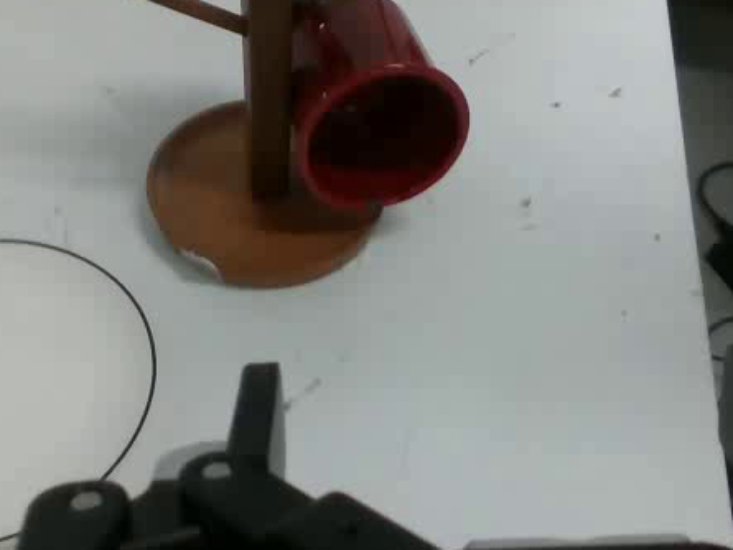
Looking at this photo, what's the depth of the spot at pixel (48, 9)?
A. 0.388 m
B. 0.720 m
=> B.
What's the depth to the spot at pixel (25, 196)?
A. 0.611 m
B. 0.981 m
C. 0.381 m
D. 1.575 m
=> A.
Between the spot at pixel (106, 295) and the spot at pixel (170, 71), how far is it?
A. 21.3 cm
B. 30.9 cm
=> A.
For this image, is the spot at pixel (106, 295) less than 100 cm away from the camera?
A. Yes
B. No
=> A.
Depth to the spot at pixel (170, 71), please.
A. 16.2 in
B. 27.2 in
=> B.
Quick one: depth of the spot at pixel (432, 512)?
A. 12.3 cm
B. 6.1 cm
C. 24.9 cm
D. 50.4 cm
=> D.
